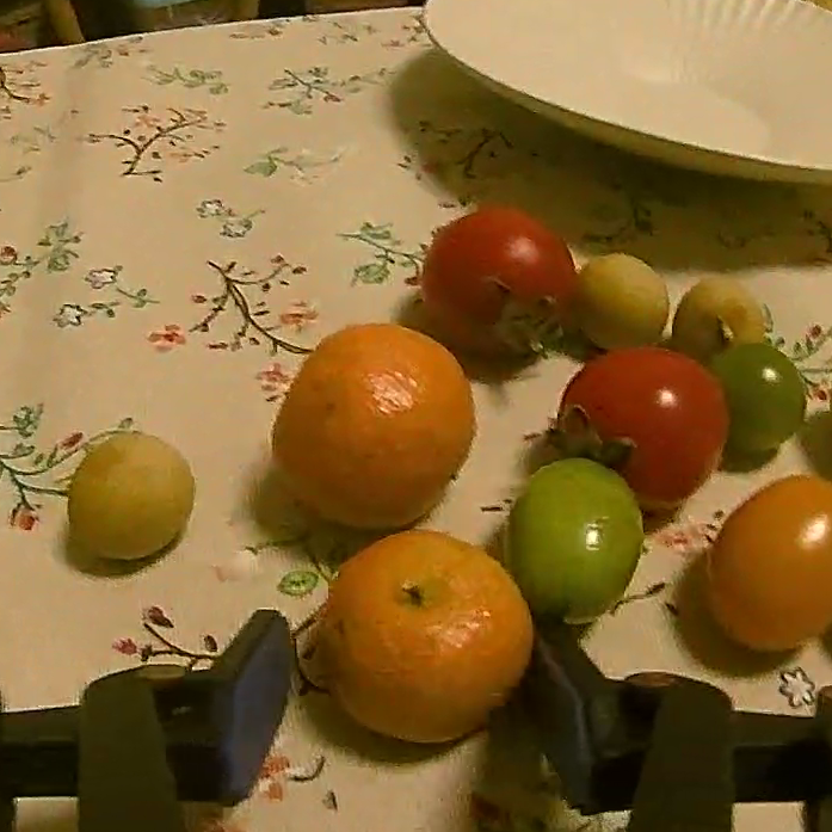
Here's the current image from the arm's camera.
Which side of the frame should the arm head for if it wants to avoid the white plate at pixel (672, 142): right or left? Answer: Left.
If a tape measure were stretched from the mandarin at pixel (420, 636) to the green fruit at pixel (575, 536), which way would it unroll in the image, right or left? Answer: Right.
